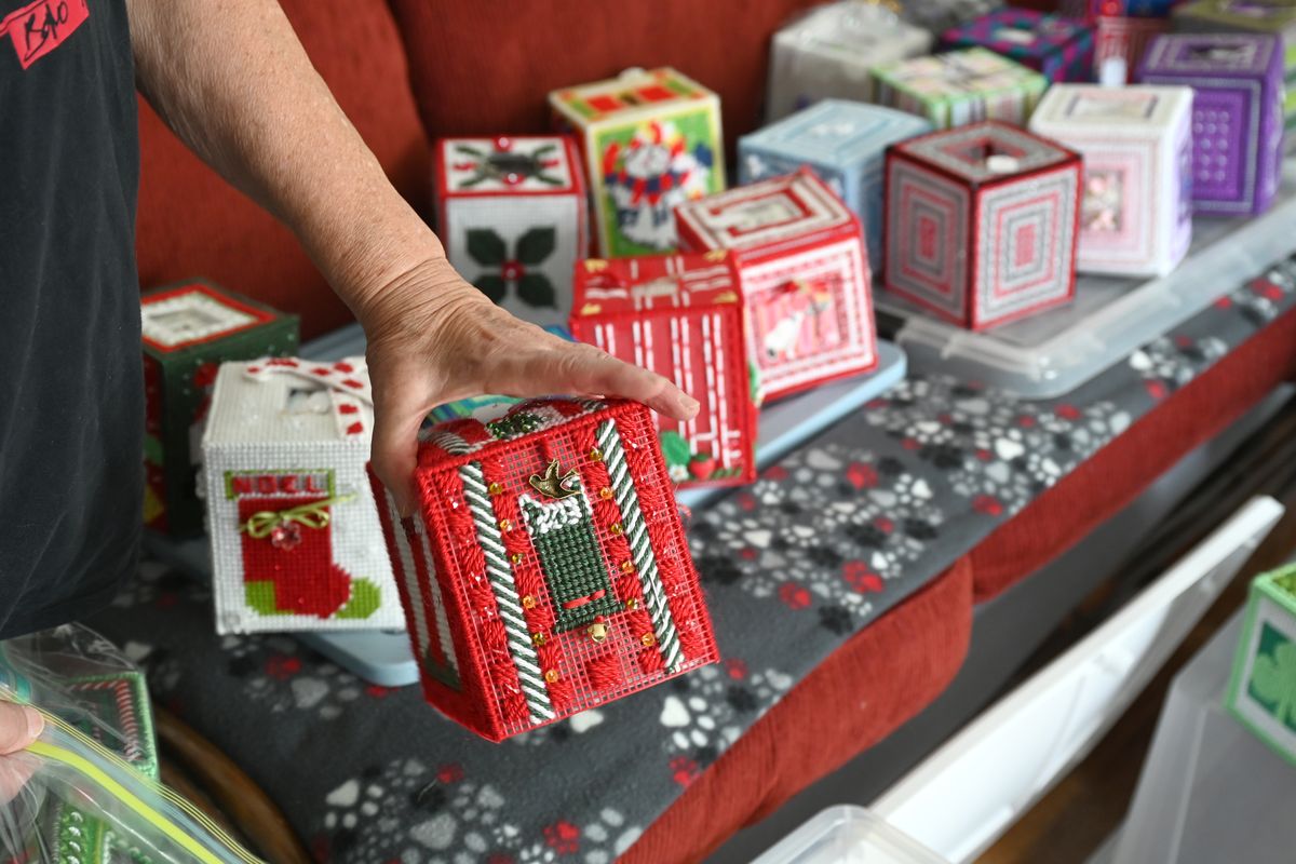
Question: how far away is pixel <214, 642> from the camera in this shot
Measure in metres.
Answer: I'd say 1.259 m.

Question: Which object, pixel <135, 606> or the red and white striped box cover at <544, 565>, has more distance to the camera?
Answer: Pixel <135, 606>, by depth.

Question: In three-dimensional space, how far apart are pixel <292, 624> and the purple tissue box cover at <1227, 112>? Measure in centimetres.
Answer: Best guess: 84.8 cm.

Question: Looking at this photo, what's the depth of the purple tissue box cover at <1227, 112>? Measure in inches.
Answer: 64.3 in.

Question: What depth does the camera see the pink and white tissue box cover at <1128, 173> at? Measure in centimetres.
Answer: 155.4 cm, roughly.

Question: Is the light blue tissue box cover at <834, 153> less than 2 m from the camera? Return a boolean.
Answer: true

